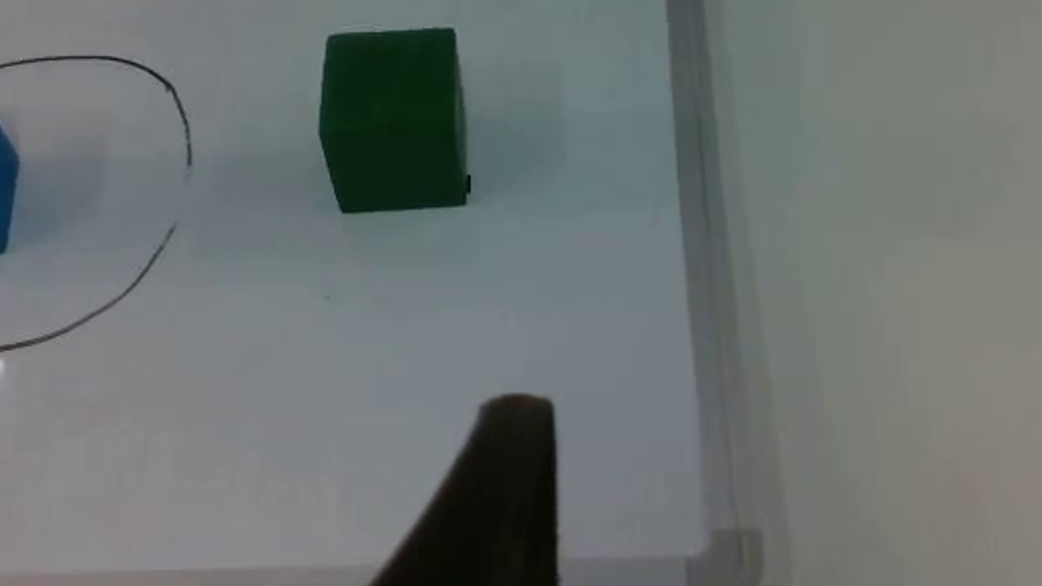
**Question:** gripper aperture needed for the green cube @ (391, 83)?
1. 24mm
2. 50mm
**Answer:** 2

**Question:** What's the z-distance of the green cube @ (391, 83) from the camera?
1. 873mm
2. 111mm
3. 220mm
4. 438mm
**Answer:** 4

